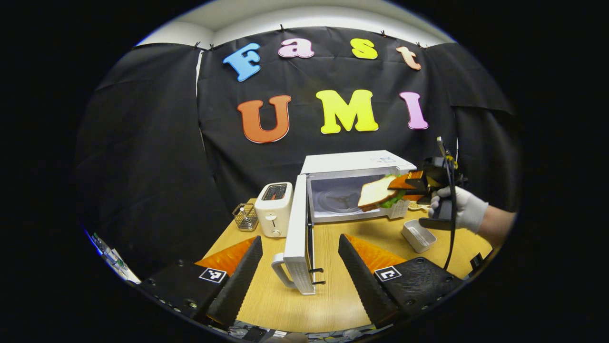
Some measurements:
Prompt: Say the depth of the microwave oven at (357,186). (in millimeters) Number only.
Response: 652

Prompt: Say the depth of the microwave door at (299,228). (in millimeters) Number only.
Response: 227

Prompt: Say the depth of the white toaster at (274,207). (in millimeters) Number only.
Response: 455

Prompt: Say the depth of pixel (397,79). (in millimeters) Number only.
Response: 648

Prompt: Say the depth of pixel (383,105). (in millimeters) Number only.
Response: 735

Prompt: Say the depth of pixel (339,86). (in millimeters) Number only.
Response: 723

